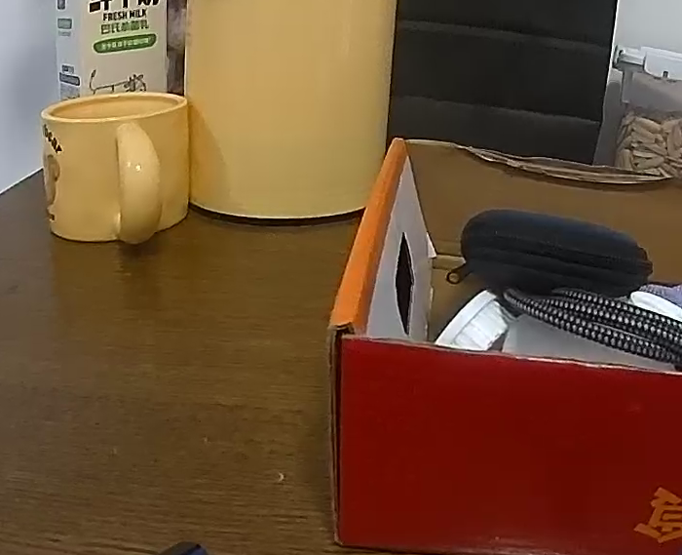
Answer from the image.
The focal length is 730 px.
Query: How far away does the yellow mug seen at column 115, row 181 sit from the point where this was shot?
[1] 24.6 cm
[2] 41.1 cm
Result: [2] 41.1 cm
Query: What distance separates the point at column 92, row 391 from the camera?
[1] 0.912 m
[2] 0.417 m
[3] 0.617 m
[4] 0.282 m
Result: [4] 0.282 m
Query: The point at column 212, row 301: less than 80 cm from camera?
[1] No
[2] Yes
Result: [2] Yes
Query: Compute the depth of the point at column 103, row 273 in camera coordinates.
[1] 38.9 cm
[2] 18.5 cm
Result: [1] 38.9 cm
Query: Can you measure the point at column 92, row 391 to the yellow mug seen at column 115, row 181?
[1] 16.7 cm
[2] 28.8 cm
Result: [1] 16.7 cm
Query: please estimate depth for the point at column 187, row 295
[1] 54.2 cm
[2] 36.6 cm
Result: [2] 36.6 cm
